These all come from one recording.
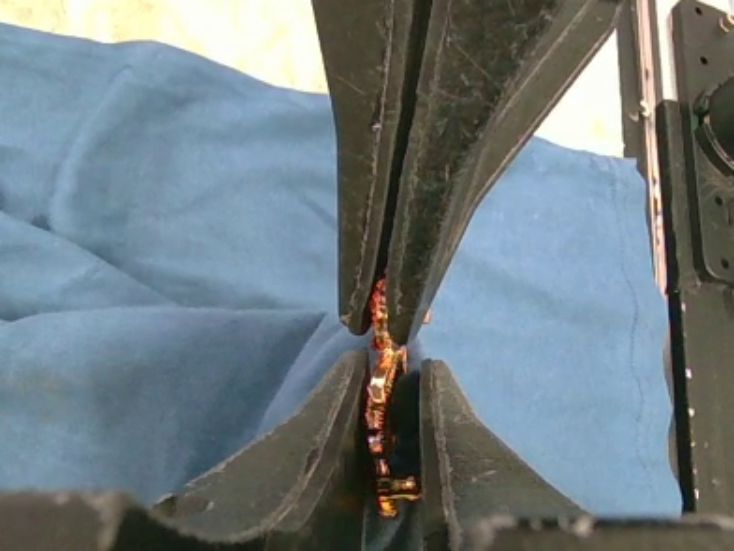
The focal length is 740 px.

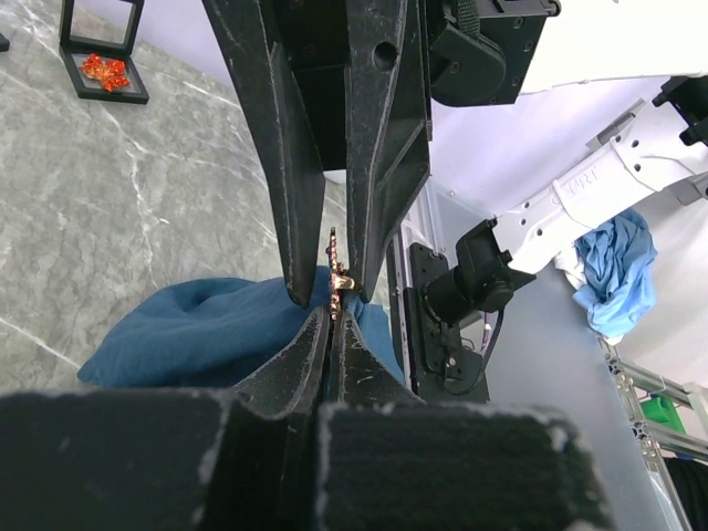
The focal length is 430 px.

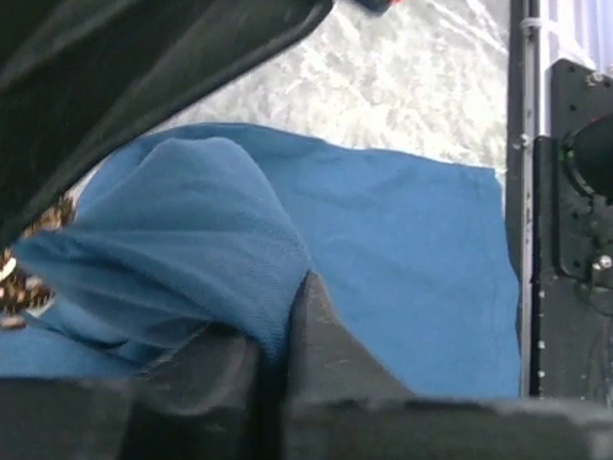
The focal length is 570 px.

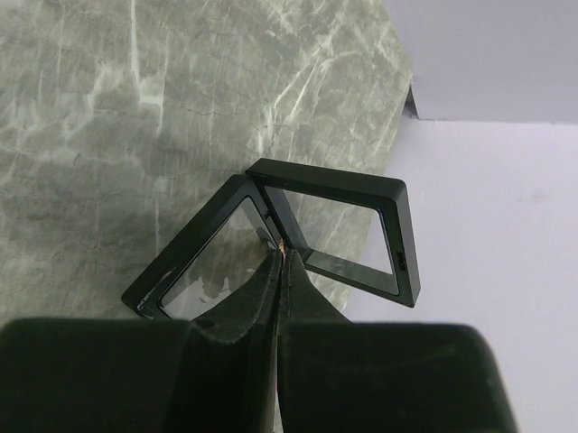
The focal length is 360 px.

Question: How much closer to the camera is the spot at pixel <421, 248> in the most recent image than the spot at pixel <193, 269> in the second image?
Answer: 105 mm

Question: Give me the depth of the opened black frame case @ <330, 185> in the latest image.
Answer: approximately 128 mm

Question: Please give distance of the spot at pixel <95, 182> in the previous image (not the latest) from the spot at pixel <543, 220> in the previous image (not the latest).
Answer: approximately 323 mm

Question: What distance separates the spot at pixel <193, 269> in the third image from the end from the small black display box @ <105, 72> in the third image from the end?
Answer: approximately 240 mm

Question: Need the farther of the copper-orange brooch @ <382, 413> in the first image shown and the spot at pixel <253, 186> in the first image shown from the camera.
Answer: the spot at pixel <253, 186> in the first image shown

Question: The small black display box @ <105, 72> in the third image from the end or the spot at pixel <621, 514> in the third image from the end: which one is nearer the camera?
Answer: the small black display box @ <105, 72> in the third image from the end

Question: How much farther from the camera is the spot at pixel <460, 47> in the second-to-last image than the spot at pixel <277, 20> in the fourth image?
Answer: 308 mm

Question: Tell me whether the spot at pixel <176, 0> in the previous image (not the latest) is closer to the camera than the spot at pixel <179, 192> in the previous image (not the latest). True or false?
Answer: true

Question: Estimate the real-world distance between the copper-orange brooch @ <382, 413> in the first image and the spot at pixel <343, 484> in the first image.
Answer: approximately 30 mm

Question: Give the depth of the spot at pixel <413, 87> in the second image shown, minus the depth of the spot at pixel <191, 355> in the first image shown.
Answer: -40 mm

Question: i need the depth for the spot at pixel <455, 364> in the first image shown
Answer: approximately 328 mm

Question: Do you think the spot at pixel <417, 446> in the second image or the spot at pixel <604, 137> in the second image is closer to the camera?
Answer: the spot at pixel <417, 446> in the second image

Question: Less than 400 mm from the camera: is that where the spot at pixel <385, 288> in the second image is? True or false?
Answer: false

